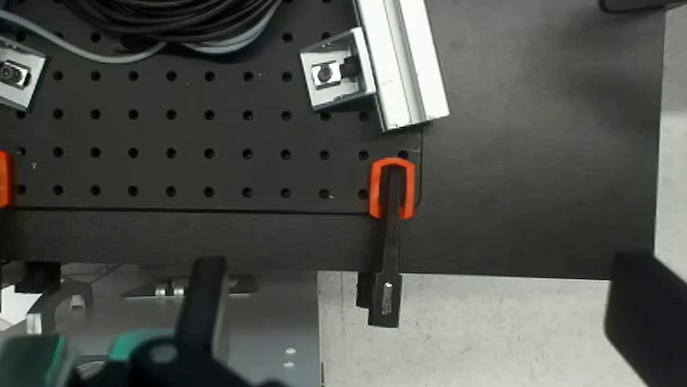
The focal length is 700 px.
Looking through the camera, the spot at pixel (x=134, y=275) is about 0.71 meters away.
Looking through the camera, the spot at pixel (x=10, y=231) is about 0.46 meters away.
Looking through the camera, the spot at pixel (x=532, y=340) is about 1.20 meters away.
